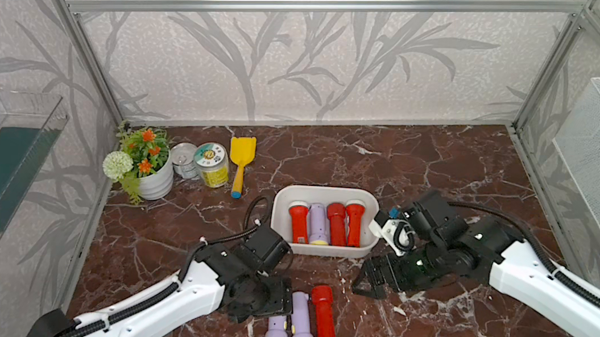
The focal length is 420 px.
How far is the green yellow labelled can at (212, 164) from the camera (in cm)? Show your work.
Edges: (212, 142), (212, 187)
Physical span ≈ 11.5 cm
Span in pixels = 187 − 142 = 45 px
Distance = focal length × physical span / span in pixels = 420 × 11.5 / 45 = 107.3 cm
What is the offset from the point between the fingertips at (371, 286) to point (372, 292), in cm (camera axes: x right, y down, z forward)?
-1.2, -1.7, -8.7
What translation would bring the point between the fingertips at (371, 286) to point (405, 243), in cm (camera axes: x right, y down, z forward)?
4.8, -9.1, -5.8
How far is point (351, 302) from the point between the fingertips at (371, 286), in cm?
15.1
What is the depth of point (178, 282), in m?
0.53
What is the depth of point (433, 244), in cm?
65.4
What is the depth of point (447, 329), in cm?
86.5
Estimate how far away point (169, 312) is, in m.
0.51
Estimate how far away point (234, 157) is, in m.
1.14
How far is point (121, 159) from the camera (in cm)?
94.0
